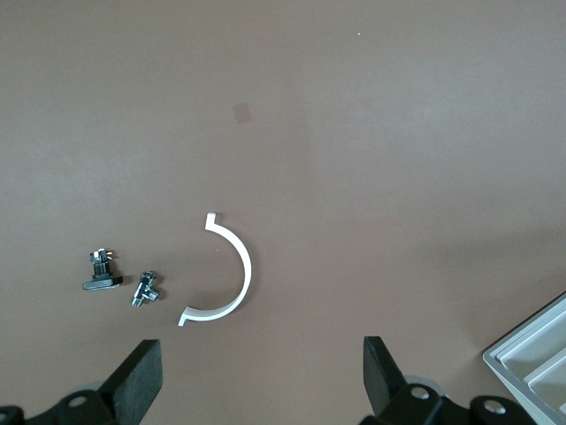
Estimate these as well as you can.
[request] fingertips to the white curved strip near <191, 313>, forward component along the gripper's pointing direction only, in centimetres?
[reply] 39 centimetres ahead.
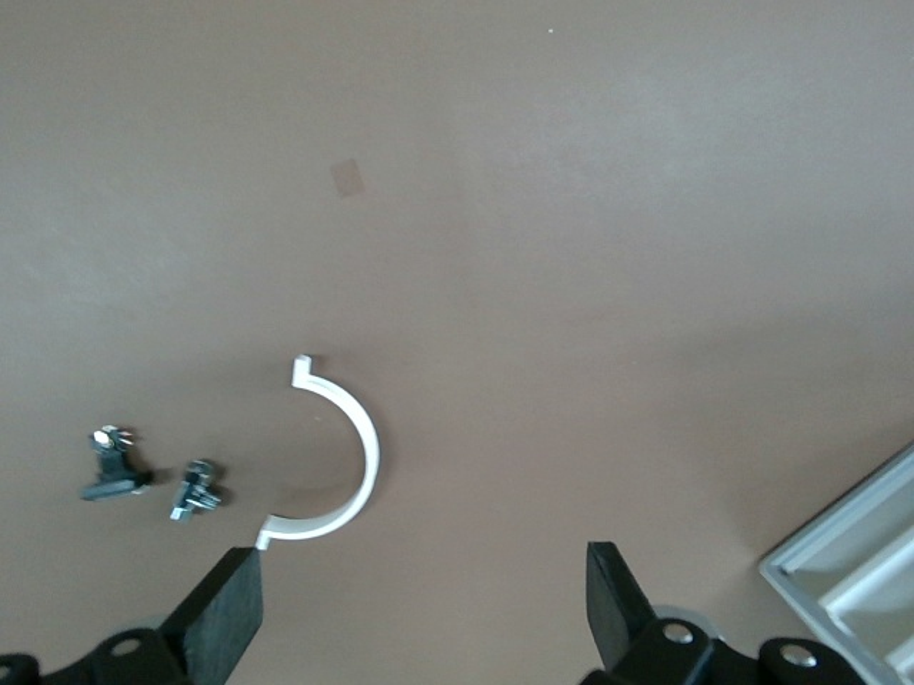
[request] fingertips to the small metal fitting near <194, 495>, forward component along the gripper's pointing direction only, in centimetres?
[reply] 35 centimetres ahead.
